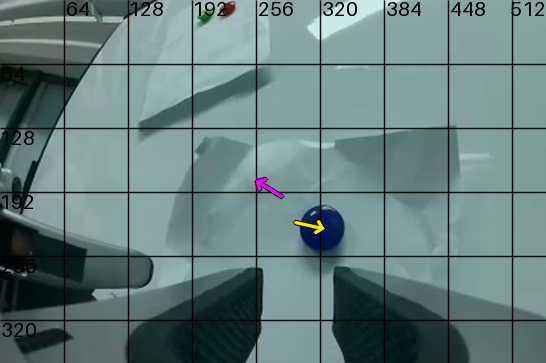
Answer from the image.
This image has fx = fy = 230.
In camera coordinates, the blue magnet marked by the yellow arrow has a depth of 14 centimetres.
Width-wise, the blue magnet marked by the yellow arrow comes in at 3 centimetres.
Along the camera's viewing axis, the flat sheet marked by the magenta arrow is 18 centimetres out.
